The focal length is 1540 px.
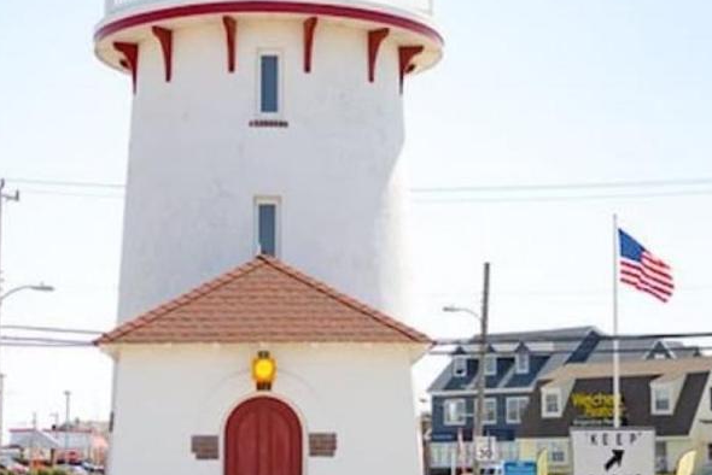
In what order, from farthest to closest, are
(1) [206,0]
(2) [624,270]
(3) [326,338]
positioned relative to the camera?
(2) [624,270], (1) [206,0], (3) [326,338]

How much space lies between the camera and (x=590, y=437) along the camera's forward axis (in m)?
22.7

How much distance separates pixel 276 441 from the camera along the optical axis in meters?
21.5

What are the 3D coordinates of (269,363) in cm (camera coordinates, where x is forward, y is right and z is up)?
(2109, -118, -173)

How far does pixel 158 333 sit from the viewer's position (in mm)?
21302

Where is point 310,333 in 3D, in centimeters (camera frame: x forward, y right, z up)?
(2132, -63, -132)

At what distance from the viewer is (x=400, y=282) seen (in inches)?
1051

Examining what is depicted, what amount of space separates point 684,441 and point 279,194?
5875cm

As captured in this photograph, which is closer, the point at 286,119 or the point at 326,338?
the point at 326,338

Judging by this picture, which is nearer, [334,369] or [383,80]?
[334,369]

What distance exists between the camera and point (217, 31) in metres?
25.8

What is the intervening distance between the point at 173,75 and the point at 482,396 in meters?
30.5

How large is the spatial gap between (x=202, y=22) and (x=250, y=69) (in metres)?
1.12

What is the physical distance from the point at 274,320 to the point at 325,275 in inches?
170

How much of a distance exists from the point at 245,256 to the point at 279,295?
361cm

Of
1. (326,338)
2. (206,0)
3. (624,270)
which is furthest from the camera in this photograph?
(624,270)

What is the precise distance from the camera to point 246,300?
71.7 feet

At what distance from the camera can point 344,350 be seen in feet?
70.9

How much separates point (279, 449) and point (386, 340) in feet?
7.01

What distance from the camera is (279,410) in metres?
21.5

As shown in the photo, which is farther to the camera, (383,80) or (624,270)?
(624,270)

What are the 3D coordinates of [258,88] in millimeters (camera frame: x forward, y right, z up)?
(25843, -1634, 2505)

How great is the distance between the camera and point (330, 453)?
70.3ft
